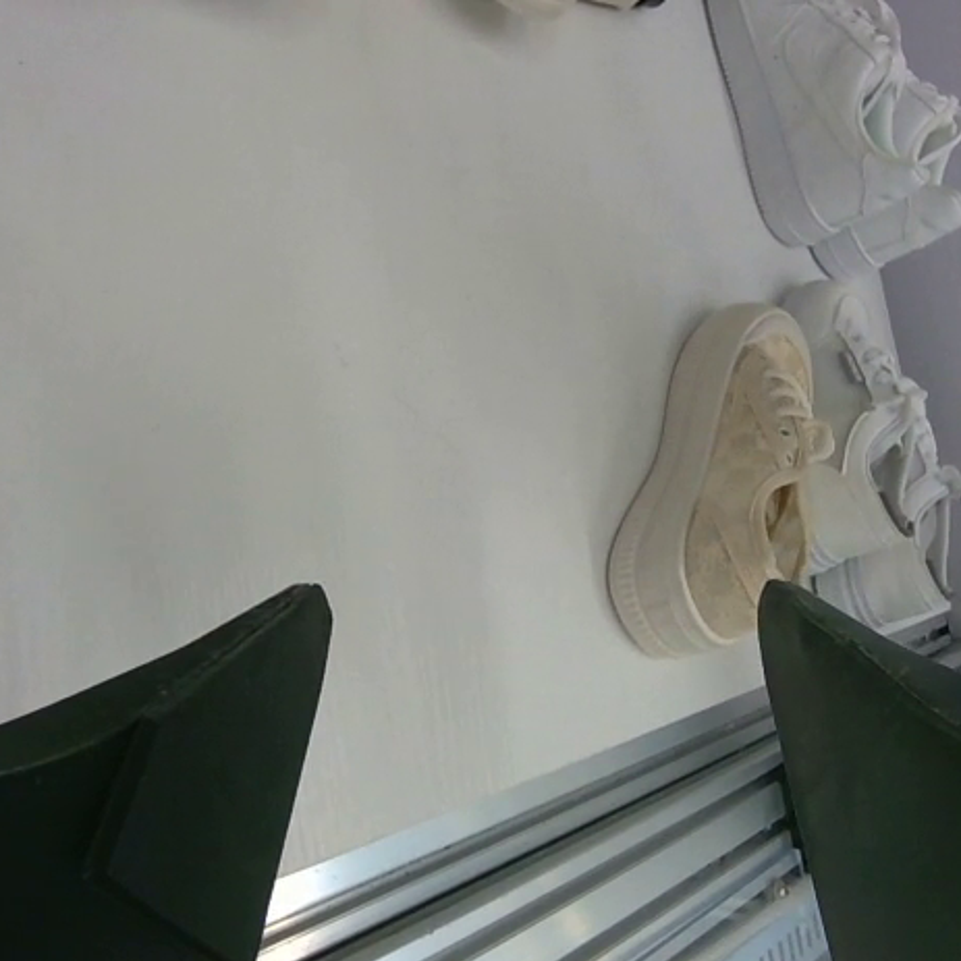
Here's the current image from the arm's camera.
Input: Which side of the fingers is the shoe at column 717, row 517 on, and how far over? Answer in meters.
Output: 0.090 to the right
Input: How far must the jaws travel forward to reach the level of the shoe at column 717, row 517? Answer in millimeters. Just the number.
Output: 180
